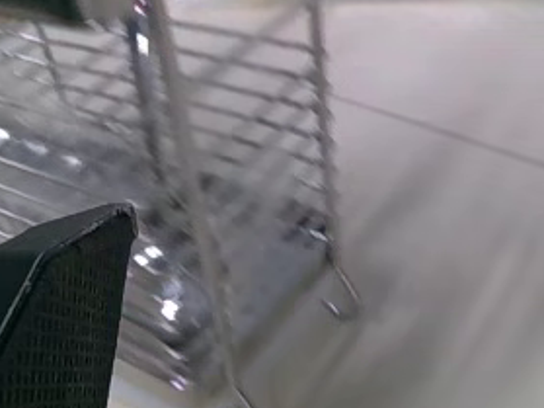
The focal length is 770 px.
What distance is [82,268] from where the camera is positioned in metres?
0.084

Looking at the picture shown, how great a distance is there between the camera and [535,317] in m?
0.245

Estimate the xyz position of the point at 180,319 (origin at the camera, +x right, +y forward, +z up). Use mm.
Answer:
(-23, 201, -30)

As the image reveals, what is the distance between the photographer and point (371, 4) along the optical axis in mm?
449

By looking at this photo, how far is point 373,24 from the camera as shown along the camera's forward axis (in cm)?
42.9

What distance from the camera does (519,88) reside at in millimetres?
356

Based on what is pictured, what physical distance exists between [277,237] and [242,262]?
24mm

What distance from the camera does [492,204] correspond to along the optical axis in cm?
29.2

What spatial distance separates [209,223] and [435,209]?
0.137 m

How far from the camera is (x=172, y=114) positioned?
0.527 feet

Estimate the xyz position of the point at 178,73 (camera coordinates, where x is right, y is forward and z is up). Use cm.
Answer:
(-1.9, 15.8, 2.7)

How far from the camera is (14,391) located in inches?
2.60

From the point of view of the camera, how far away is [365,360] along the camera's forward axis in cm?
24.1

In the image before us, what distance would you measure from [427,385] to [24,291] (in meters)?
0.180

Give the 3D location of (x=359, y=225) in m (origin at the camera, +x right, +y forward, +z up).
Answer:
(0.034, 0.290, -0.008)

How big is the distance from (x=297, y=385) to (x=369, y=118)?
0.152 meters

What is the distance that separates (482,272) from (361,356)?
5.5cm

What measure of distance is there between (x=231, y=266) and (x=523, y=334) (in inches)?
3.84
